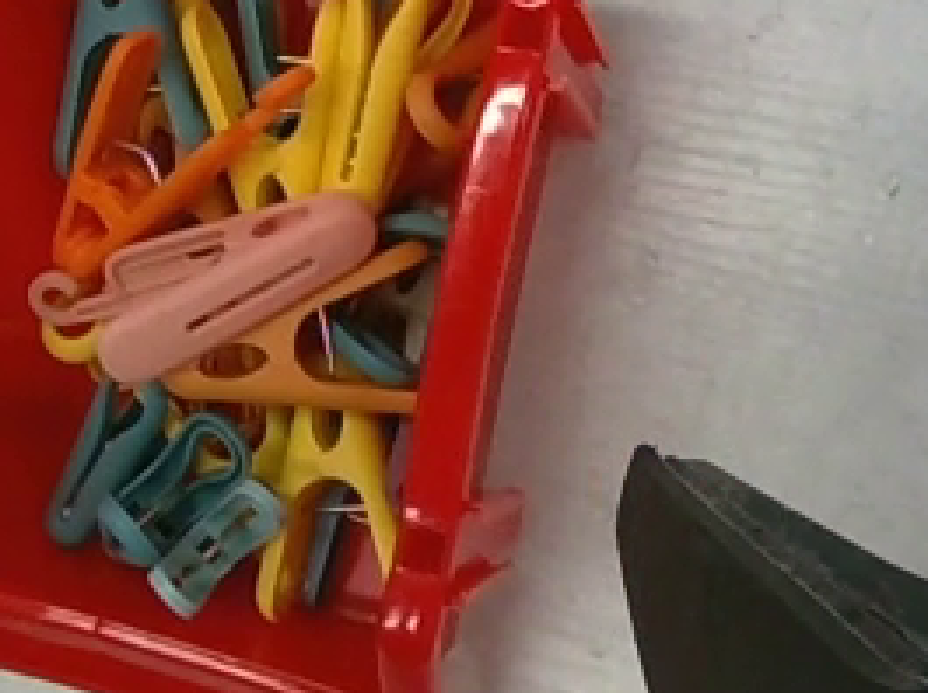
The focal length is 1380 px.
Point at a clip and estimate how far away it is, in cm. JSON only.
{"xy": [306, 243], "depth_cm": 26.4}
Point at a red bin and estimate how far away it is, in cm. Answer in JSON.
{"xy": [337, 684], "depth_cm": 26.9}
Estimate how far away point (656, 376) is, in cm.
29.4
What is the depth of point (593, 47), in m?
0.254
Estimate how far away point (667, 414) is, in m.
0.292
